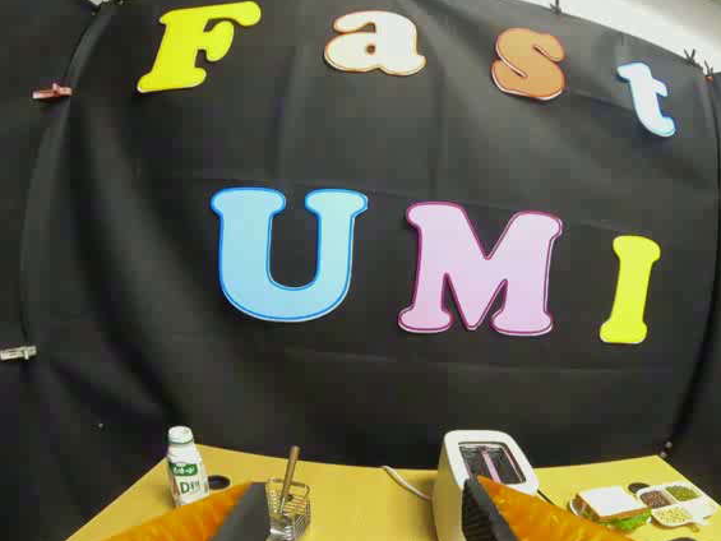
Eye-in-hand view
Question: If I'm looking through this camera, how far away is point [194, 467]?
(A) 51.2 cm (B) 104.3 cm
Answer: A

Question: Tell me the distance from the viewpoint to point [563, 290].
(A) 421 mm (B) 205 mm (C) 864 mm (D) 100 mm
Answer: C

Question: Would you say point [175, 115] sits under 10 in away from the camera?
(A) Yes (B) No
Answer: B

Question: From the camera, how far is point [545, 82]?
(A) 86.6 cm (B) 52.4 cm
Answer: A

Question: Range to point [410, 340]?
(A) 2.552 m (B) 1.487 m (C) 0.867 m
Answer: C

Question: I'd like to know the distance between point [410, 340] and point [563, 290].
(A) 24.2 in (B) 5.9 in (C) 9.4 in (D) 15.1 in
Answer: D

